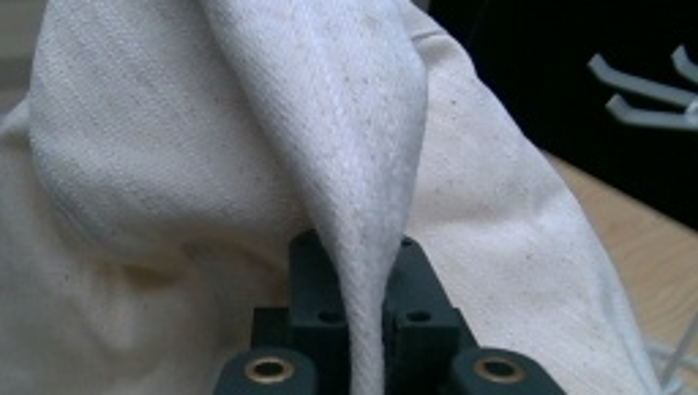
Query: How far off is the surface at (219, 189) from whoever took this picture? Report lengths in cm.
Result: It's about 10.4 cm away.
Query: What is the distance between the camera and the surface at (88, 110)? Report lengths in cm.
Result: Depth: 10.7 cm.
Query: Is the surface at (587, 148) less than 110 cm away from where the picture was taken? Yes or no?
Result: Yes
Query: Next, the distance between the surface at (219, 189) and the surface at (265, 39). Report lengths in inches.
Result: About 1.1 in apart.
